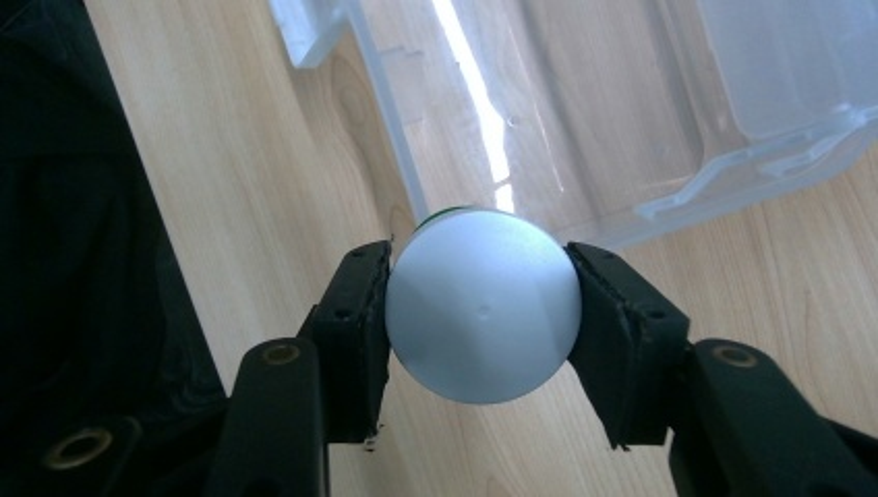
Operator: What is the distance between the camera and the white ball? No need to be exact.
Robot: About 9 cm
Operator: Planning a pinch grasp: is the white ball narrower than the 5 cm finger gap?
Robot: Yes
